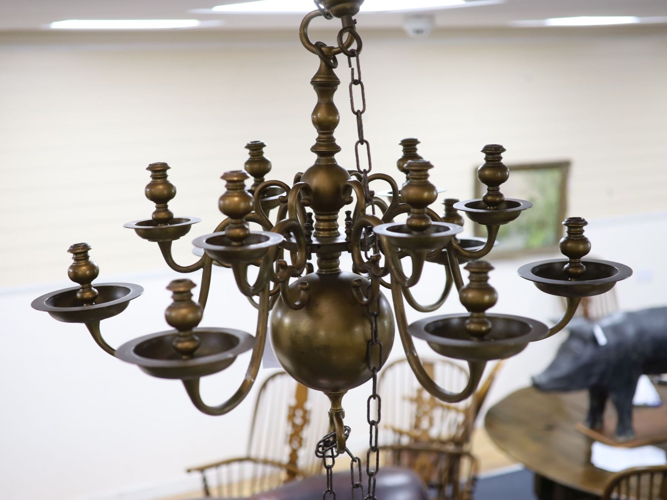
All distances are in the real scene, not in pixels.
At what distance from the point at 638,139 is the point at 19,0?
4840 mm

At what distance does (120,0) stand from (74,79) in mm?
1726

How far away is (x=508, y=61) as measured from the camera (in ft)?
16.3

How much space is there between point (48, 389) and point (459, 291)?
3783 millimetres

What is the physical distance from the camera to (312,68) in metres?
4.47

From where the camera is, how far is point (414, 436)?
147 inches

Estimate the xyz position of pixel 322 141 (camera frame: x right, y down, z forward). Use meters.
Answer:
(-0.02, -0.23, 1.37)

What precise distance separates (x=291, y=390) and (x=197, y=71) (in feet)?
7.27

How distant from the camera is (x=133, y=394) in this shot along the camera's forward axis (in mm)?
4429

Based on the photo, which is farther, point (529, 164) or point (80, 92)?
point (529, 164)

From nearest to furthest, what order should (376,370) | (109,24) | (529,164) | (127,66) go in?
(376,370) < (109,24) < (127,66) < (529,164)

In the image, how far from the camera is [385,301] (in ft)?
4.36

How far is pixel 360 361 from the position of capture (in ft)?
4.08

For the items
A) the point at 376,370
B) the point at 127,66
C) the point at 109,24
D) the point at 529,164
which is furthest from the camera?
the point at 529,164

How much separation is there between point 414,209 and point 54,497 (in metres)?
4.16

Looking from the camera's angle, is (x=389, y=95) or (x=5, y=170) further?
(x=389, y=95)

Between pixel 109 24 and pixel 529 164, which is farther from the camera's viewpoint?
pixel 529 164

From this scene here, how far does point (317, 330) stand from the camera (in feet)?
4.03

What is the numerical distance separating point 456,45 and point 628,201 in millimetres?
2063

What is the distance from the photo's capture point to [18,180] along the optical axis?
13.0ft

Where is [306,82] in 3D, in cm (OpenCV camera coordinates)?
(-18, -113, 447)

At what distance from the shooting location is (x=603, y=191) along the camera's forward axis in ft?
17.9

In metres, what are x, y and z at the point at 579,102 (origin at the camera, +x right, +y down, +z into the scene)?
(1.96, -1.17, 5.27)
